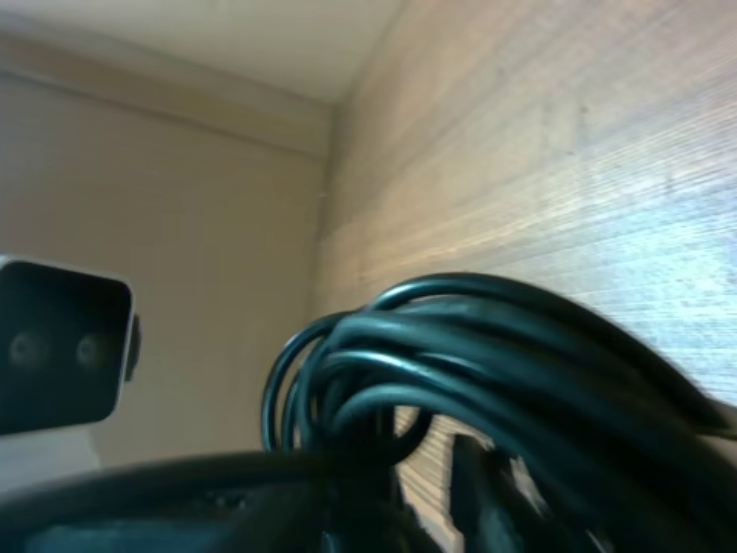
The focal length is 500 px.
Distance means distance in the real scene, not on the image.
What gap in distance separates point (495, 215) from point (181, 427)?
67.5 centimetres

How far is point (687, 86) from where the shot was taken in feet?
0.834

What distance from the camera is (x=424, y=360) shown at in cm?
8.3

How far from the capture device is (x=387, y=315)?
0.291 ft

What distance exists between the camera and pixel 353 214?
2.492 ft

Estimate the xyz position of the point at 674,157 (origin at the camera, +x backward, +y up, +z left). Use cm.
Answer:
(-25.6, 6.4, -16.4)

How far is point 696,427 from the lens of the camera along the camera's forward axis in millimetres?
69

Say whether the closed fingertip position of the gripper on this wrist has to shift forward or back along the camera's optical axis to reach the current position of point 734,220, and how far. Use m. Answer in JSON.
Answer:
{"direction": "forward", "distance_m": 0.127}

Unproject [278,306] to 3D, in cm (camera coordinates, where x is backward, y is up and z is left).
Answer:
(-90.7, -5.4, 16.0)

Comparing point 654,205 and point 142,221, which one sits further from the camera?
point 142,221

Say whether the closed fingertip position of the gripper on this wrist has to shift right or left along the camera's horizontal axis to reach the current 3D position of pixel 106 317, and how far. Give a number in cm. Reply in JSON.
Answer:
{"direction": "left", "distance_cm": 7.7}

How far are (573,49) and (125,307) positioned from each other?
33.9cm

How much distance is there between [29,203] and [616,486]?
0.946m

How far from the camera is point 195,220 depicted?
881 mm

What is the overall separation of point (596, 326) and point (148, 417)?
0.880 meters

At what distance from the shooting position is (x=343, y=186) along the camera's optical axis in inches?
32.89

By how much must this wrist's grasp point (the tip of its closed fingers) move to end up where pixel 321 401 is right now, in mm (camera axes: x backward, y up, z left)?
(-6, 10, 14)

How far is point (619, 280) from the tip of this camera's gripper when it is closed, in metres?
0.232

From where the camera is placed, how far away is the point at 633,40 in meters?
0.294

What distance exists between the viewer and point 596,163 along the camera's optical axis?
0.307 meters

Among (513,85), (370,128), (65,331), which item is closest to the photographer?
(65,331)

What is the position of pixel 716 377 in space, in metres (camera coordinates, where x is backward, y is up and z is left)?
(-0.218, -0.046, -0.160)

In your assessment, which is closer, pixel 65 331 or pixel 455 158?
pixel 65 331

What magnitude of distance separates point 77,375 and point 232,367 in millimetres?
769

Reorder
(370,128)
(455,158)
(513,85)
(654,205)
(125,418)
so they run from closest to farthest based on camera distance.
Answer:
(654,205), (513,85), (455,158), (370,128), (125,418)

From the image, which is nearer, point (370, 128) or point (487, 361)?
point (487, 361)

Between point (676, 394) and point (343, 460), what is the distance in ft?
0.199
